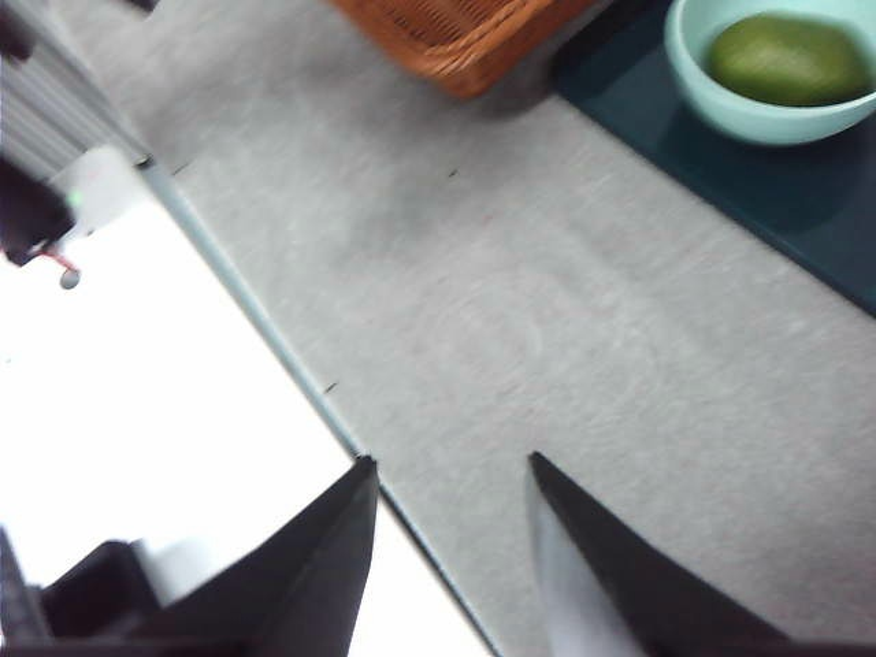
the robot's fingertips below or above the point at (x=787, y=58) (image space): below
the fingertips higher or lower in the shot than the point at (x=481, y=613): higher
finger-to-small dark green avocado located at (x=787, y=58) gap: 297 millimeters
